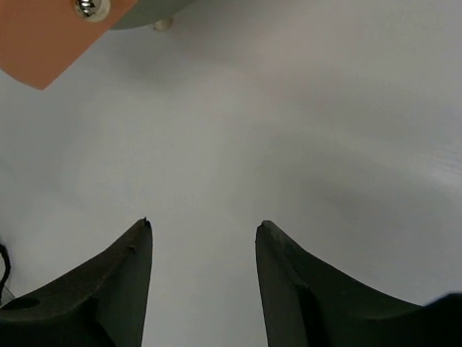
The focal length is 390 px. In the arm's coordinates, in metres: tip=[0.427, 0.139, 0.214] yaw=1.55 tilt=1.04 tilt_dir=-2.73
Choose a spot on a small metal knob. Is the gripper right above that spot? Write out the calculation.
Small metal knob: pixel (92, 4)
Spot straight below the gripper: (360, 205)
Offset right in the image ≈ -0.090 m
Offset up in the image ≈ 0.119 m
Image right, in the arm's axes = (cos(yaw), sin(yaw)) = (cos(1.55), sin(1.55)) = (0.021, 1.000)
Image up, in the arm's axes = (-sin(yaw), cos(yaw)) = (-1.000, 0.021)
Move = offset right × image right + offset up × image up = -0.090 × (0.021, 1.000) + 0.119 × (-1.000, 0.021) = (-0.121, -0.088) m
New position = tip + move = (0.427, 0.139) + (-0.121, -0.088) = (0.306, 0.051) m
Distance to move = √((-0.121)² + (-0.088)²) = 0.150 m
Lined up (within 0.02 m)? 0.150 ≥ 0.02, so no
